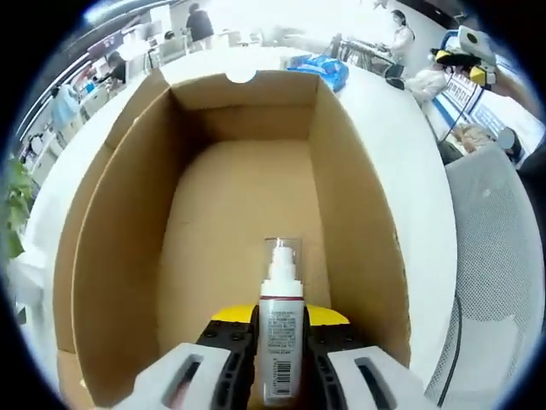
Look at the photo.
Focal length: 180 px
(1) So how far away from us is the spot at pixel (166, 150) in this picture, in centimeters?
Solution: 14.7 centimeters
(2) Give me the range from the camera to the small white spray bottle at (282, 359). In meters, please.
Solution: 0.080 meters
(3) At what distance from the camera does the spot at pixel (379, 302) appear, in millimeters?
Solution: 70 millimeters
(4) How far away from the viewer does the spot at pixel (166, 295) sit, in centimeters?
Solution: 12.4 centimeters
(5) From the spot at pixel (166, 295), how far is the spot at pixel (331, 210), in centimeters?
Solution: 15.7 centimeters
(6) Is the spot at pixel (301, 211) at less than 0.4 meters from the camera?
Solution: Yes
